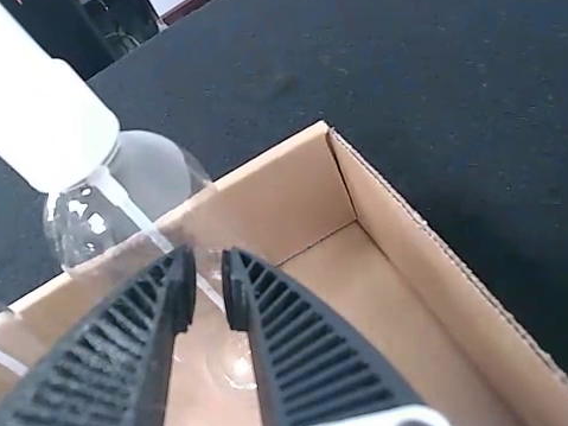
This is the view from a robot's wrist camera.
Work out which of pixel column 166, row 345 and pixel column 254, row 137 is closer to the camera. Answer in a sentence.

Between pixel column 166, row 345 and pixel column 254, row 137, the one closer to the camera is pixel column 166, row 345.

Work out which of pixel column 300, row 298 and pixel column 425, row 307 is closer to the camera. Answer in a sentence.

Between pixel column 300, row 298 and pixel column 425, row 307, the one closer to the camera is pixel column 300, row 298.

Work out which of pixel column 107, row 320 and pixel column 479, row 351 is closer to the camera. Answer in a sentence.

Between pixel column 107, row 320 and pixel column 479, row 351, the one closer to the camera is pixel column 107, row 320.

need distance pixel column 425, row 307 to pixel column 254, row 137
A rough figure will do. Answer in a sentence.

Measured in 3D, the distance from pixel column 425, row 307 to pixel column 254, row 137 is 11 centimeters.

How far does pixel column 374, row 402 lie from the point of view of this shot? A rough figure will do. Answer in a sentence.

The camera's distance to pixel column 374, row 402 comes out to 9 centimeters.

